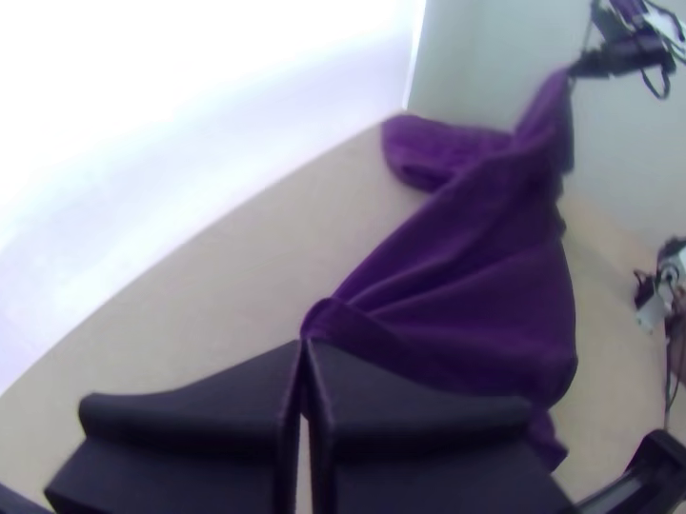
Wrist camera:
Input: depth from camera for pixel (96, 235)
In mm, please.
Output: I'd estimate 387 mm.
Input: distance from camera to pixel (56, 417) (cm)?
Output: It's 21.2 cm away.
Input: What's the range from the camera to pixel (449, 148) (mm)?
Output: Roughly 559 mm from the viewpoint.
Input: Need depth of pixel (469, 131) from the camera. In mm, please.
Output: Pixel (469, 131) sits about 606 mm away.
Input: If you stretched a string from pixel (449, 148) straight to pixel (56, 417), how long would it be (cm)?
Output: It comes to 70.2 cm.
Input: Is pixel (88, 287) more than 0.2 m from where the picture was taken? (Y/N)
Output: Y
